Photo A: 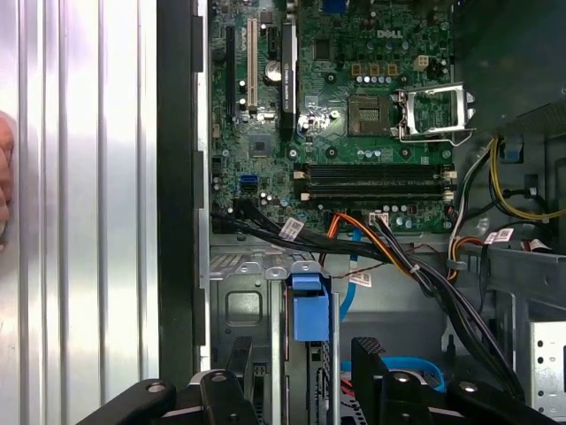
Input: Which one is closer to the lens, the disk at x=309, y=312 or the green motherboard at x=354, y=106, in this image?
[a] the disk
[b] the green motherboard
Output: [a] the disk
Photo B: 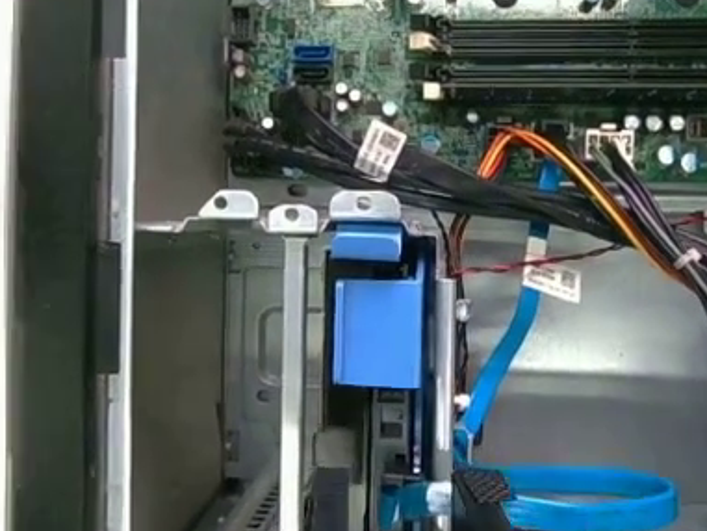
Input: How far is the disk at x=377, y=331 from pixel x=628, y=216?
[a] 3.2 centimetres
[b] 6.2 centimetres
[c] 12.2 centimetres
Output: [c] 12.2 centimetres
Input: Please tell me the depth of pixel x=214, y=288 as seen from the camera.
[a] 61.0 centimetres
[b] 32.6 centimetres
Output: [b] 32.6 centimetres
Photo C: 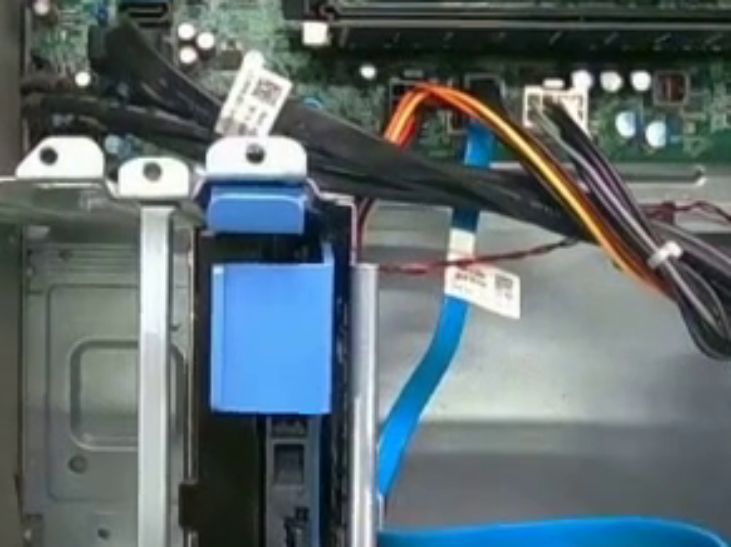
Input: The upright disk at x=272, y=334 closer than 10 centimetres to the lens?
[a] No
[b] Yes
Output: [a] No
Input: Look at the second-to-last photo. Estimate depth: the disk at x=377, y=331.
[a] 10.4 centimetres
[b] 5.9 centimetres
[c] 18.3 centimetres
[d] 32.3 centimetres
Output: [c] 18.3 centimetres
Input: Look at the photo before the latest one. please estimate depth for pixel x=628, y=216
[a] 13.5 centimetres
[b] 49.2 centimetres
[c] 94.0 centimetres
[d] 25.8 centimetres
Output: [d] 25.8 centimetres
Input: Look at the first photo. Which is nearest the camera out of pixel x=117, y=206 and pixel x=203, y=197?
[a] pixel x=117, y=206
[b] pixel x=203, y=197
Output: [b] pixel x=203, y=197
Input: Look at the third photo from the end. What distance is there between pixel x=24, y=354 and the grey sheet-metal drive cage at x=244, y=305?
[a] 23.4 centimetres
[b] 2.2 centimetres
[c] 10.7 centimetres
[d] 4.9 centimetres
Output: [a] 23.4 centimetres
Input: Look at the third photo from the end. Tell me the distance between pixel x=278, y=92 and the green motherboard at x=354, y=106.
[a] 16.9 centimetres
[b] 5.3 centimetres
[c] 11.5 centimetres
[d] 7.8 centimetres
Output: [d] 7.8 centimetres
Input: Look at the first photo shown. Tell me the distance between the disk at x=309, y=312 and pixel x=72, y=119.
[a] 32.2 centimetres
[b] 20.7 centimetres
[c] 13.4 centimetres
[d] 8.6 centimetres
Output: [a] 32.2 centimetres
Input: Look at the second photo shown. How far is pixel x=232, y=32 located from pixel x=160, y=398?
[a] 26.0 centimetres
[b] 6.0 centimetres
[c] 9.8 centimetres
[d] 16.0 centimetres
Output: [d] 16.0 centimetres
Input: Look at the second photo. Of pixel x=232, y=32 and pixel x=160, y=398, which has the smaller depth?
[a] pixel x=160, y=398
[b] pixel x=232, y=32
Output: [a] pixel x=160, y=398
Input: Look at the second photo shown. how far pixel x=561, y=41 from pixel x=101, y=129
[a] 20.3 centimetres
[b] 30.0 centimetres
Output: [a] 20.3 centimetres
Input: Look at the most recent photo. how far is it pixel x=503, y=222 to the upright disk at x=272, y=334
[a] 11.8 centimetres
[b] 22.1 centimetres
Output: [a] 11.8 centimetres
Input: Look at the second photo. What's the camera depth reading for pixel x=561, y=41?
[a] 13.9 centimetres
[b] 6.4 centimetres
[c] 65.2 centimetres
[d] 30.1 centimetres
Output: [d] 30.1 centimetres
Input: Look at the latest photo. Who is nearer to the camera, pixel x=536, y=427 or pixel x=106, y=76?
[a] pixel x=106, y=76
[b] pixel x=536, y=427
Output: [a] pixel x=106, y=76
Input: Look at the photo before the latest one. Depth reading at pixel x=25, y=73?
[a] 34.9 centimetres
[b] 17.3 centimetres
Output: [b] 17.3 centimetres
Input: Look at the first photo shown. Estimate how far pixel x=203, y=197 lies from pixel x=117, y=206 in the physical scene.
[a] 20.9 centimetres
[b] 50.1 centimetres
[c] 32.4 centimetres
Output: [a] 20.9 centimetres
